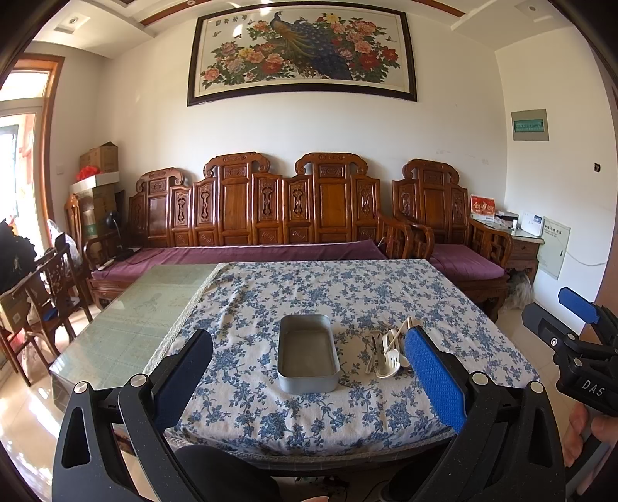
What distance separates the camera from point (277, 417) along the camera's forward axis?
0.369 metres

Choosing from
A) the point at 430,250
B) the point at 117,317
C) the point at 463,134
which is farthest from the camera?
the point at 463,134

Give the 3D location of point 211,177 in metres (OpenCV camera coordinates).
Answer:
(-0.746, -0.649, 1.628)

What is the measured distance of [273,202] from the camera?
1659mm

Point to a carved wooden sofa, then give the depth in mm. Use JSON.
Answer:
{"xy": [270, 216], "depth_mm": 1674}

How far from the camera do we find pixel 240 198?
1.655 m

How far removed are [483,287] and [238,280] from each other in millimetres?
1387

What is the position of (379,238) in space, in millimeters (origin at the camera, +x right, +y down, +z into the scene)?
(499, -169, 1630)

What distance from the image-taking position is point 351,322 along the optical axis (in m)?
0.648

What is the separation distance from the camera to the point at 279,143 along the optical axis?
1594 millimetres

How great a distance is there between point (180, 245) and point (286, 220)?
883 millimetres

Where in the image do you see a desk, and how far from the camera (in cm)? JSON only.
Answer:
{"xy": [162, 309], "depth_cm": 68.8}

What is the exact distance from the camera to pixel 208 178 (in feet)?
5.344

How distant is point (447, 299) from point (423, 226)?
0.564 metres

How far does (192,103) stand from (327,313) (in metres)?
1.890

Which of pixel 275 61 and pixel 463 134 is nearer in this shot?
pixel 275 61

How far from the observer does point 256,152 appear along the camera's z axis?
62.39 inches

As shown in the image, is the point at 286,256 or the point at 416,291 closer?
the point at 416,291

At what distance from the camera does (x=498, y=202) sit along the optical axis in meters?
1.681
